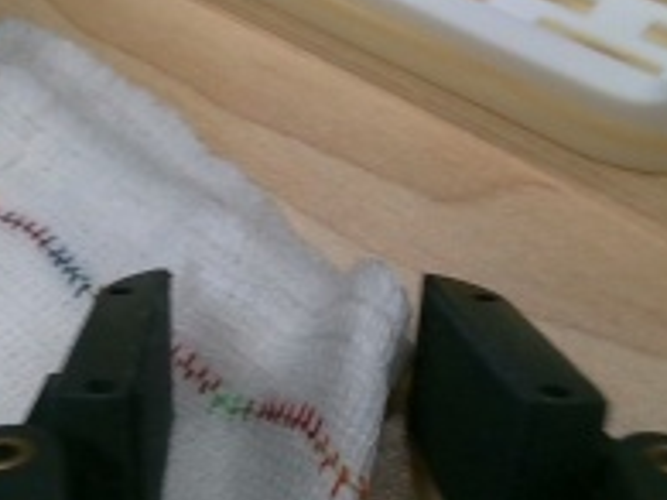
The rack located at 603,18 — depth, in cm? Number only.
14

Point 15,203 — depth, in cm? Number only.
11

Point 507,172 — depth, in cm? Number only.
14

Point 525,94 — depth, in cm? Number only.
13

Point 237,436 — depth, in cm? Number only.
9

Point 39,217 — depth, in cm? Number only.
11

